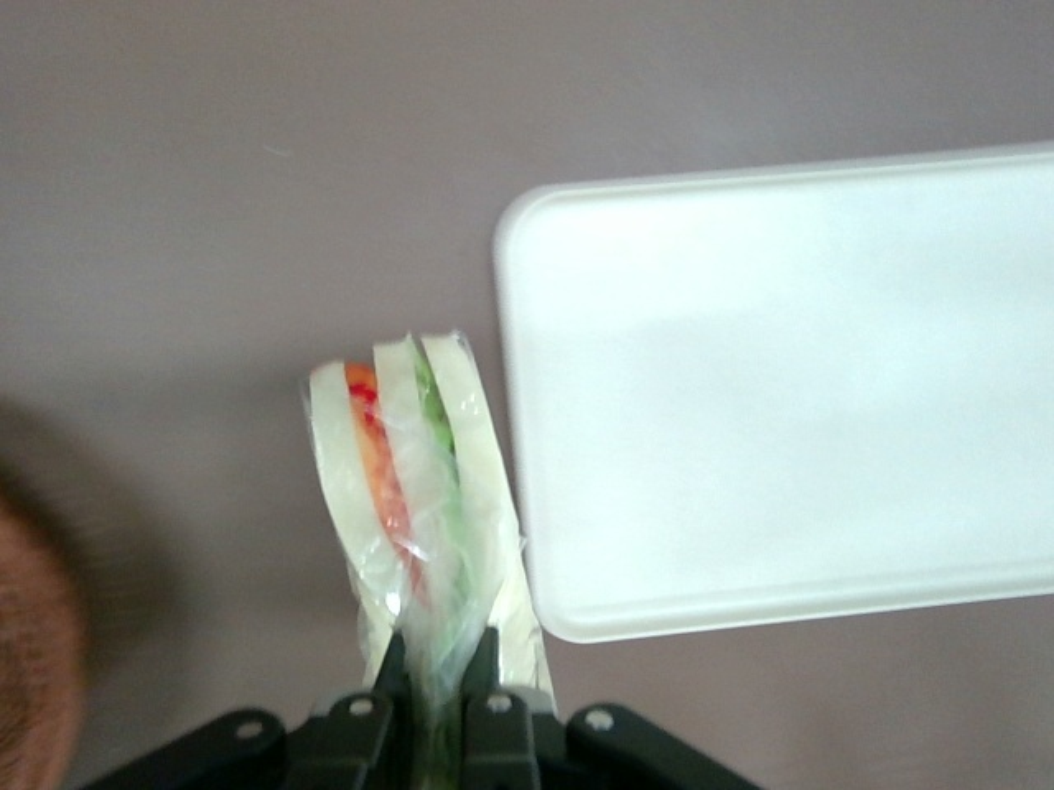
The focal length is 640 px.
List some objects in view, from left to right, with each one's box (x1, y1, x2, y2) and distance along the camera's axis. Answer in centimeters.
1. brown wicker basket: [0, 492, 87, 790]; 32.6 cm
2. white plastic tray: [496, 150, 1054, 642]; 37.6 cm

